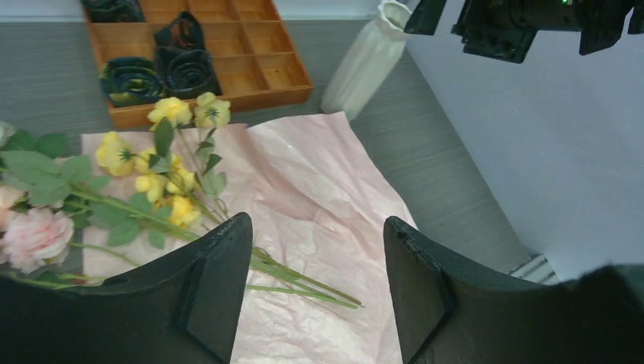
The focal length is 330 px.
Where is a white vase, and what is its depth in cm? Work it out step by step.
Position in the image: (374, 53)
Opposite edges: (349, 48), (387, 74)
Size in pixels = √((387 − 349)² + (74 − 48)²) = 46 px
Physical size ≈ 7.8 cm
Depth = focal length × physical size ÷ size in pixels = 330 × 7.8 ÷ 46 = 56.0 cm
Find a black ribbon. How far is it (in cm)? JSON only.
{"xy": [131, 83], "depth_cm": 50.5}
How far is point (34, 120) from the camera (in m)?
0.474
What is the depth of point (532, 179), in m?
0.704
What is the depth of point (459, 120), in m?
0.819
